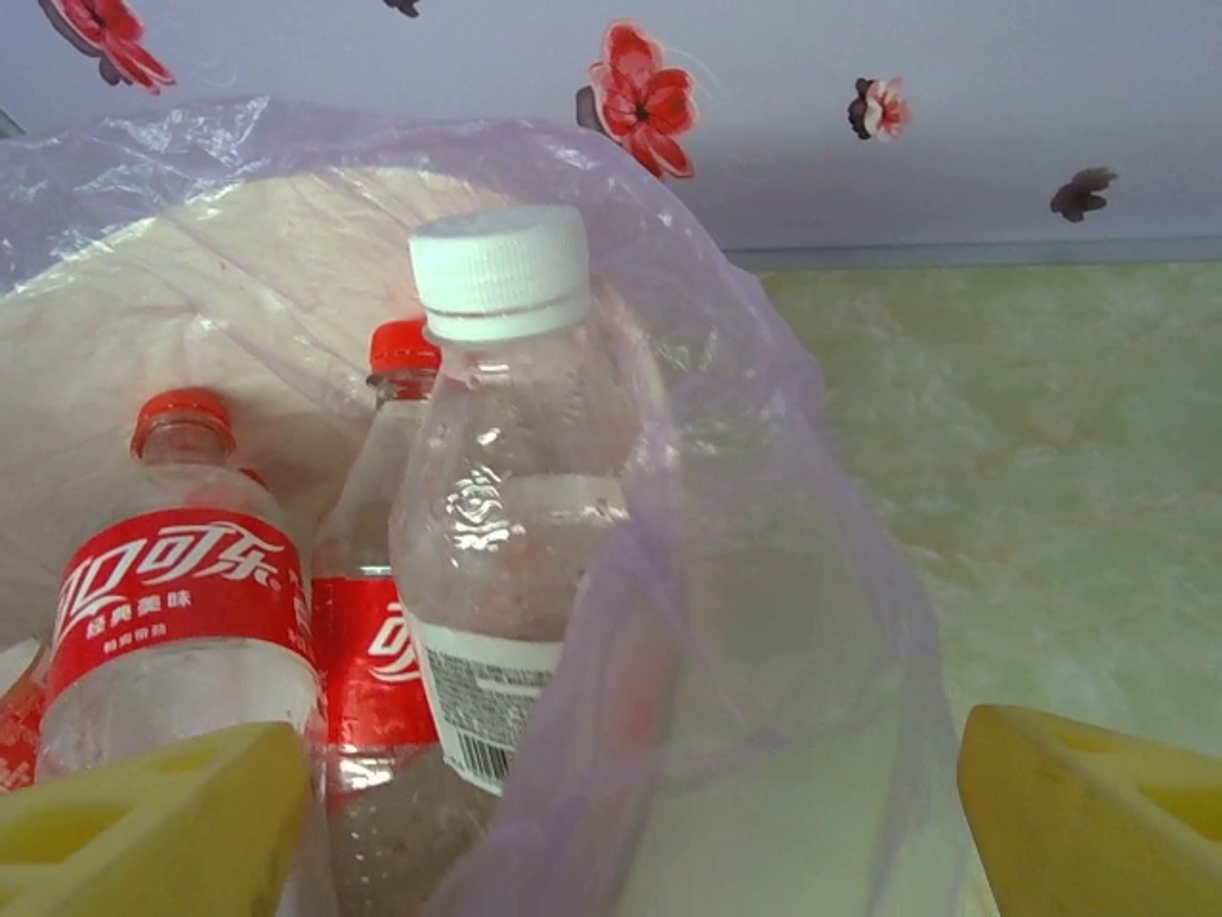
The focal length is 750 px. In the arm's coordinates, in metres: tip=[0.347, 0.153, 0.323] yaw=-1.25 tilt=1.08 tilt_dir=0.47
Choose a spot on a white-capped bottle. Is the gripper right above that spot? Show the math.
White-capped bottle: at (499, 516)
Where the gripper would land: below the picture
Gap right in the picture ≈ -0.030 m
Gap up in the picture ≈ 0.050 m
Picture right, in the arm's axes = (cos(yaw), sin(yaw)) = (cos(-1.25), sin(-1.25)) = (0.315, -0.949)
Picture up, in the arm's axes = (-sin(yaw), cos(yaw)) = (0.949, 0.315)
Move = gap right × picture right + gap up × picture up = -0.030 × (0.315, -0.949) + 0.050 × (0.949, 0.315) = (0.038, 0.044) m
Goal = tip + move = (0.347, 0.153) + (0.038, 0.044) = (0.385, 0.197) m
Distance to move = √(0.038² + 0.044²) = 0.058 m
Lined up (within 0.02 m)? 0.058 ≥ 0.02, so no
